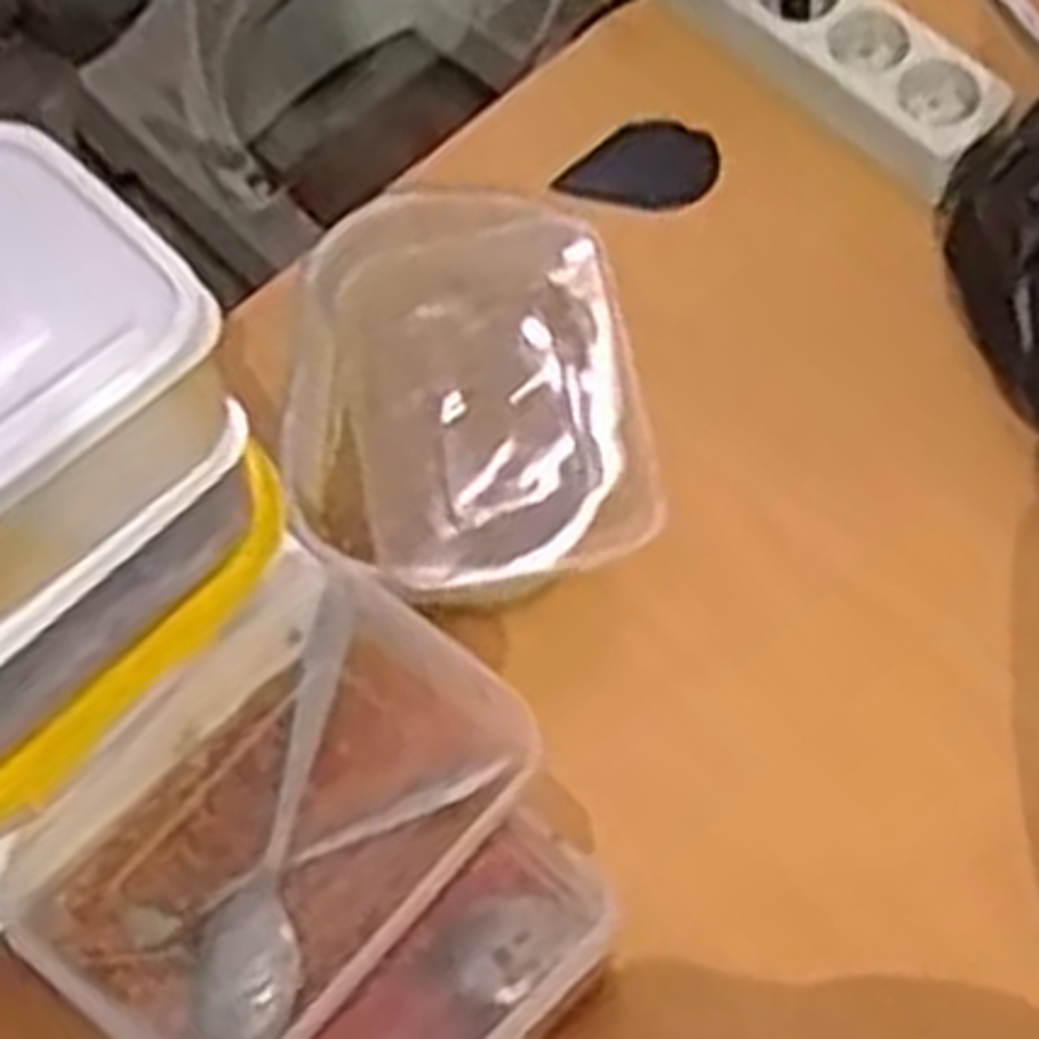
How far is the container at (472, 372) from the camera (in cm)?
82.8
